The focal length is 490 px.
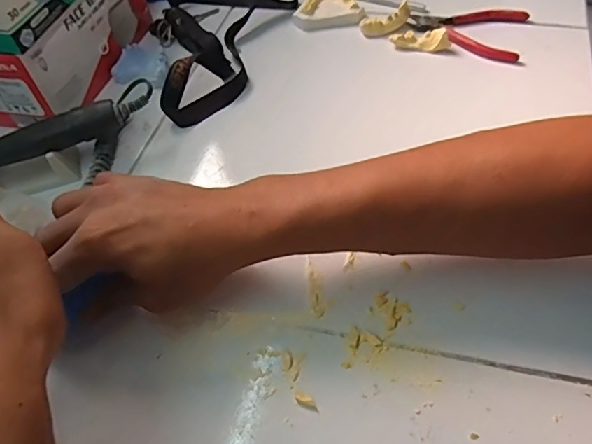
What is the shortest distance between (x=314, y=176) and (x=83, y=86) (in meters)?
0.299

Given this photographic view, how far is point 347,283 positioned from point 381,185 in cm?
9.0

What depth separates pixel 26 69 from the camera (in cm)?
43.6

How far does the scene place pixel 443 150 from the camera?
0.303 meters

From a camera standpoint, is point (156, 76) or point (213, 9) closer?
point (156, 76)

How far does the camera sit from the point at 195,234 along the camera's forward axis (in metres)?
0.301

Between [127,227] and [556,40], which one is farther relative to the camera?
[556,40]

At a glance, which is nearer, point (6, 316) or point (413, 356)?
point (6, 316)

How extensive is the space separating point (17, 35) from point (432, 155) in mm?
345

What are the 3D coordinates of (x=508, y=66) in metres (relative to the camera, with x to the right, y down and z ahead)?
(0.212, -0.154, 0.493)

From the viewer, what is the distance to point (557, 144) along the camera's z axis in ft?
0.898

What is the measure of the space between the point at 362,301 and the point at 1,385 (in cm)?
22.6

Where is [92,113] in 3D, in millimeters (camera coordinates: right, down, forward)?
(-172, -91, 430)

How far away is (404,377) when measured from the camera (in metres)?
0.311

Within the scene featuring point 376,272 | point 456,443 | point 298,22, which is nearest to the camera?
point 456,443

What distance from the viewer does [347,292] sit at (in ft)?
1.161

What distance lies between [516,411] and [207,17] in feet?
1.751

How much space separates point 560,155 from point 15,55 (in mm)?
420

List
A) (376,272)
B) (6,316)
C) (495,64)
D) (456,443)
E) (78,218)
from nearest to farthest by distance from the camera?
(6,316)
(456,443)
(78,218)
(376,272)
(495,64)

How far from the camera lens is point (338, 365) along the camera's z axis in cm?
32.1

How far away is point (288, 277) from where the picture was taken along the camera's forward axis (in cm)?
36.6

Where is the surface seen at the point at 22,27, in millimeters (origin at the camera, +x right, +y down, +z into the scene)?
(-221, -156, 416)

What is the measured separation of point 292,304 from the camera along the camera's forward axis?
352 mm
